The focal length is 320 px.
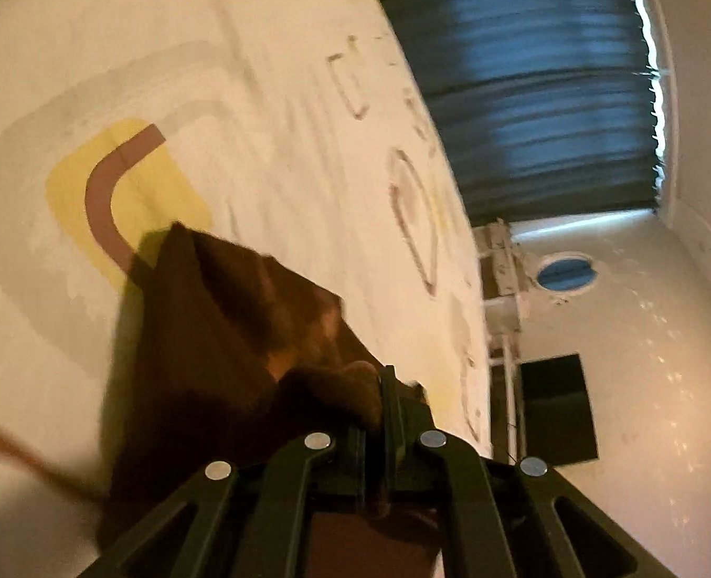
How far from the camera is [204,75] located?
0.547 ft

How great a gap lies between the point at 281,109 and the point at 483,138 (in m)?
2.841

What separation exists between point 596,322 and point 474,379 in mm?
2191

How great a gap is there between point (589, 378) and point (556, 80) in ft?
8.278

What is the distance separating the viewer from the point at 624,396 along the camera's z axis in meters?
1.695

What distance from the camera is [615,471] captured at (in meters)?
1.384

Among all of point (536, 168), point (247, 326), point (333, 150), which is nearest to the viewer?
point (247, 326)

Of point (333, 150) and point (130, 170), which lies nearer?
point (130, 170)

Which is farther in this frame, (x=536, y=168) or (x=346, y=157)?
(x=536, y=168)

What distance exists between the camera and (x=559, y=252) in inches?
112.67

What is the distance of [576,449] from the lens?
150.5 cm

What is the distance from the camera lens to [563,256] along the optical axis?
2798mm

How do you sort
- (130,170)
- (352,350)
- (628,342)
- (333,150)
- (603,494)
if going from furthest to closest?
1. (628,342)
2. (603,494)
3. (333,150)
4. (352,350)
5. (130,170)

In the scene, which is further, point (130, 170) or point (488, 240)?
point (488, 240)

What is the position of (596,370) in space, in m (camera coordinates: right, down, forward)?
(1.878, 0.630, 1.945)

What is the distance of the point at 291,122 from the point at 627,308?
3106 millimetres

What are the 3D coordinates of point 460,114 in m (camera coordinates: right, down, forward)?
(0.888, -1.526, 2.401)

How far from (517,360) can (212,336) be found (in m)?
2.548

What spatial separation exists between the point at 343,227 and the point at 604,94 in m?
3.246

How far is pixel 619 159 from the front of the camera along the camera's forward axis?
7.375 feet

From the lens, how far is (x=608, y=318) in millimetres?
2156

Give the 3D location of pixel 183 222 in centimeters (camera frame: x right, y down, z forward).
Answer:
(-9.1, -3.5, 15.0)

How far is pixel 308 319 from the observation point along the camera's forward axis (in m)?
0.218
